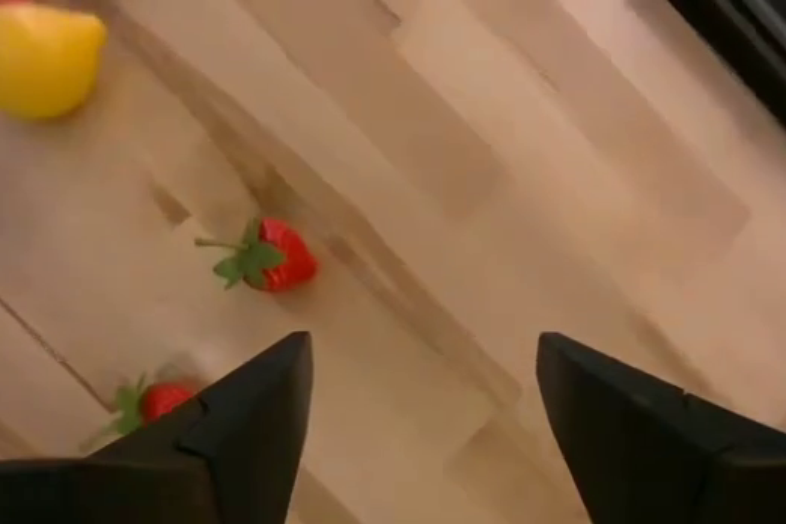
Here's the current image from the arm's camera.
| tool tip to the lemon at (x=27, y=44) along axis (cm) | 11.8 |
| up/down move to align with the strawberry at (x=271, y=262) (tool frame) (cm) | down: 2.2 |
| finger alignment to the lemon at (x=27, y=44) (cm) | left: 15.7 / up: 7.2 |
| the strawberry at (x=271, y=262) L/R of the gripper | left |
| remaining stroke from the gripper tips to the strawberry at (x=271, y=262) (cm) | 12.2 |
